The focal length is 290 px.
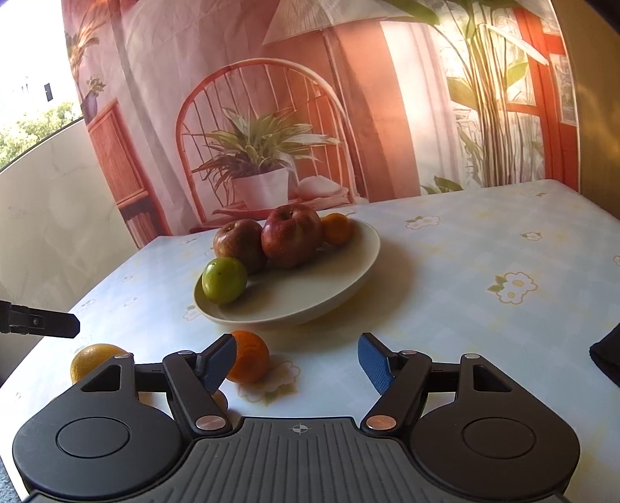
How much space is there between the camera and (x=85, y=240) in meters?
0.871

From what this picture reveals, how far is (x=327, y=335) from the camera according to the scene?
217 mm

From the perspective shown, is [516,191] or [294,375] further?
[516,191]

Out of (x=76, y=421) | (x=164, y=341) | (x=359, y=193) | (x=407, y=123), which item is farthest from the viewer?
(x=359, y=193)

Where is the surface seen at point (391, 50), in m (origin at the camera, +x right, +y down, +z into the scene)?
(0.167, -0.389, 0.383)

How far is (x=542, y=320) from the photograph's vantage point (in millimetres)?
148

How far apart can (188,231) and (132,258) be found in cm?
19.4

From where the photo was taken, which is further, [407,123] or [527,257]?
[407,123]

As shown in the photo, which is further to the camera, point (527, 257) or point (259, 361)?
point (527, 257)

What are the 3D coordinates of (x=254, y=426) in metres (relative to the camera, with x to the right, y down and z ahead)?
(-0.010, 0.034, 0.056)

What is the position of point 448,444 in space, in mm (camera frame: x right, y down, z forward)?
(31, 36, 46)

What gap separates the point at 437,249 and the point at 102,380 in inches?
11.42

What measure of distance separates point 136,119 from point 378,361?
77.7 cm

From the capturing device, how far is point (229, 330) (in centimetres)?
25.7

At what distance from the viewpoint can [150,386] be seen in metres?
0.080

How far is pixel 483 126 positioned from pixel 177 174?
2.271 ft

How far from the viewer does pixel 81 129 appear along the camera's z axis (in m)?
0.747

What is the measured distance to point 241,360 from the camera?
0.594ft

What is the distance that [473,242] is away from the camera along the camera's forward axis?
10.16 inches

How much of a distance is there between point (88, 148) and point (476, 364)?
1.192 meters

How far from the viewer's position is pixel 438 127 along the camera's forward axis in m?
0.444

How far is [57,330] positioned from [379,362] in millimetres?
204

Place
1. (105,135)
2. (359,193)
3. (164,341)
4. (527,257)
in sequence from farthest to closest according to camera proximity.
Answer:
(105,135)
(359,193)
(164,341)
(527,257)
